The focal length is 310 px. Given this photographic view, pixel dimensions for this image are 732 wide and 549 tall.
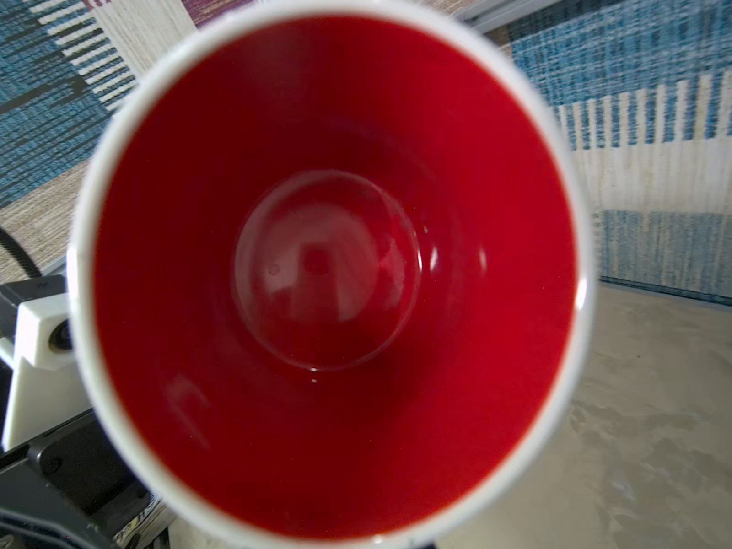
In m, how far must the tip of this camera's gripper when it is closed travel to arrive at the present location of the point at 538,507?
0.353

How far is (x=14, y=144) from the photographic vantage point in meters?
0.423

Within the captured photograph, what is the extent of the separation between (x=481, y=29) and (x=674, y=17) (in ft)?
0.544

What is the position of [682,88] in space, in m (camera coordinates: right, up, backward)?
(0.311, 0.173, -0.334)

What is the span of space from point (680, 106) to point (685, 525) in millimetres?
369

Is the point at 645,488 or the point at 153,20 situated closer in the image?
the point at 645,488

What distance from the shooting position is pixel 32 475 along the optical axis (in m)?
0.134

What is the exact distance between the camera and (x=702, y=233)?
0.399 meters

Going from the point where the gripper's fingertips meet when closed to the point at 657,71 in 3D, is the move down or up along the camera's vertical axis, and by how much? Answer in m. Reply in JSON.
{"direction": "up", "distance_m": 0.241}

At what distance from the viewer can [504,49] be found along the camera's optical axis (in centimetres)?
40.7

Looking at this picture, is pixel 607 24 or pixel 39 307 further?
pixel 607 24

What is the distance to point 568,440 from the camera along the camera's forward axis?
369mm

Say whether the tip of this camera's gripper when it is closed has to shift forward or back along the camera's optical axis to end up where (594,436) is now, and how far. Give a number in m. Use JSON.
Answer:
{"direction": "forward", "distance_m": 0.268}

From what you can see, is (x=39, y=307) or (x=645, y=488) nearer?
(x=39, y=307)

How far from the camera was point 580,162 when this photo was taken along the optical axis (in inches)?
17.24

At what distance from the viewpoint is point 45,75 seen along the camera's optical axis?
429 mm

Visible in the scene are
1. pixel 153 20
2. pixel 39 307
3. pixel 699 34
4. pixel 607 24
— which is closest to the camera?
pixel 39 307

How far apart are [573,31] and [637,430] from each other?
40.5cm

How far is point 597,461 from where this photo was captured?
0.347 metres

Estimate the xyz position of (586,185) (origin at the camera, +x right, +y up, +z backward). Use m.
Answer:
(0.299, 0.114, -0.451)

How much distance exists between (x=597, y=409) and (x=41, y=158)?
33.22 inches

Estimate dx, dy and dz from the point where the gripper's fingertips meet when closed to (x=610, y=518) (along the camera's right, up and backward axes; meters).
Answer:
(0.236, -0.164, -0.219)

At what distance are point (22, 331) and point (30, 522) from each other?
7.9 centimetres

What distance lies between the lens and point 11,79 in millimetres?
408

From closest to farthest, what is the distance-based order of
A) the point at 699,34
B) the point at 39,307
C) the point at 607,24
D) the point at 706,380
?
the point at 39,307, the point at 699,34, the point at 607,24, the point at 706,380

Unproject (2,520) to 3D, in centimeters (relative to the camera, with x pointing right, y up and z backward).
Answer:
(-15.9, -10.1, -12.2)

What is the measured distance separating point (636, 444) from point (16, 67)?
915mm
